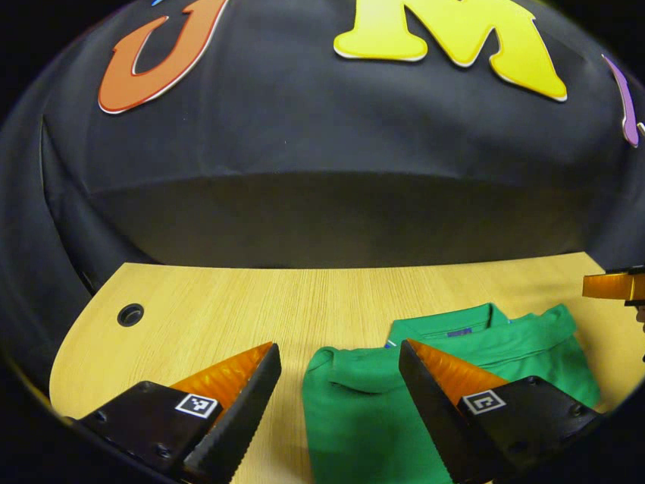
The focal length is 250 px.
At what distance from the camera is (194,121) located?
0.781ft

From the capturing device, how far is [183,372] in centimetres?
20.9

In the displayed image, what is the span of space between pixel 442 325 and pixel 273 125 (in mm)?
326

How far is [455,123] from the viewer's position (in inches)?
8.20

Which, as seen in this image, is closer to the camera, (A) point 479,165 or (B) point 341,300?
(A) point 479,165

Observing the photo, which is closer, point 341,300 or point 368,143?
point 368,143

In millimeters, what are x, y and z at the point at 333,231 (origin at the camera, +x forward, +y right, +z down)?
(321, 14, -17)

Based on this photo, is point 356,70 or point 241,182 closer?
point 356,70

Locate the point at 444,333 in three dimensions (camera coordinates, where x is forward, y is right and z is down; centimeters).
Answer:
(23.3, 13.7, 11.9)

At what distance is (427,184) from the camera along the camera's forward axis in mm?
262

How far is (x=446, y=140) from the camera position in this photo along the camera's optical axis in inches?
8.75

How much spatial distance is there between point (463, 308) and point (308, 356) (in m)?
0.209

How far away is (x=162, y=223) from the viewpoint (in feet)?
1.073

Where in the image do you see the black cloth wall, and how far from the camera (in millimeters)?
(330,218), 309 millimeters

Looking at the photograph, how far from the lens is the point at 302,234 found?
1.077 ft

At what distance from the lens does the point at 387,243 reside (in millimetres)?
329

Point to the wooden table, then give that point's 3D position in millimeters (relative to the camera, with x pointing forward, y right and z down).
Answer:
(285, 302), at (316, -51, 92)

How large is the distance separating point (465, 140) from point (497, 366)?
0.946 feet

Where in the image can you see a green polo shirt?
(361, 416)

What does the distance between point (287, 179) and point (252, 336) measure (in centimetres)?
21.7
